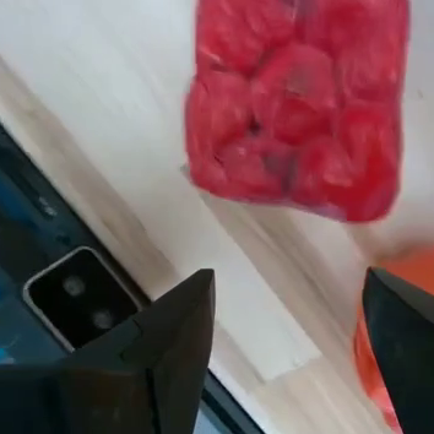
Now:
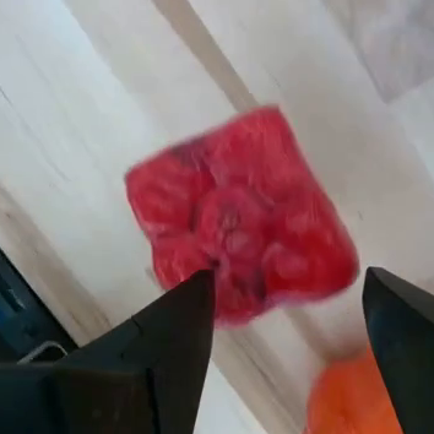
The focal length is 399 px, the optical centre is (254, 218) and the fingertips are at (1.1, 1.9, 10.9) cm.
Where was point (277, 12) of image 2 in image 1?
out of view
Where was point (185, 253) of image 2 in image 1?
[231, 102]
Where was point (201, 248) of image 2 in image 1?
[250, 104]
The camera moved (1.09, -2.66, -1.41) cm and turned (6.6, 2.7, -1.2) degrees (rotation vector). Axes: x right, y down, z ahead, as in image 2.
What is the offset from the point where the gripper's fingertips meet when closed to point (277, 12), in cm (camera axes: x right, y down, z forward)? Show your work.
Match in image 1: out of view, so can't triangulate
Depth by eye ≈ 15.9 cm
Right of the camera = (x - centre x) * depth / focal length = (277 - 254) * 15.9 / 399 = 0.9 cm
Down from the camera = (y - centre y) * depth / focal length = (12 - 218) * 15.9 / 399 = -8.2 cm
Offset = (right, down, depth) - fingertips = (0.9, -8.2, 15.9) - (1.1, 1.9, 10.9) = (-0.2, -10.1, 5.0) cm
Is that point where the fingertips would close? no
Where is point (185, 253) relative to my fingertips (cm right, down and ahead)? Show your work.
Match in image 1: (231, 102)
Lens distortion: small
Corrected for the turn = (231, 102) rotated by (-6.6, -2.7, 1.2) degrees = (215, 149)
Disparity in y = 149 - 253 = -104 px
Pixels from centre = 149 - 218 = -69 px
Depth = (focal length * move down - pixels from centre * move ahead) / disparity = (399 * (-2.66) - (-69) * (-1.41)) / (-104) = (-1061.34 - 97.29) / (-104) = -1158.63 / (-104) = 11.1 cm
Right of the camera = (x - centre x) * depth / focal length = (185 - 254) * 11.1 / 399 = -1.9 cm
Down from the camera = (y - centre y) * depth / focal length = (253 - 218) * 11.1 / 399 = 1.0 cm
Offset = (right, down, depth) - fingertips = (-1.9, 1.0, 11.1) - (1.1, 1.9, 10.9) = (-3.0, -0.9, 0.2) cm
Is that point where the fingertips would close? maybe
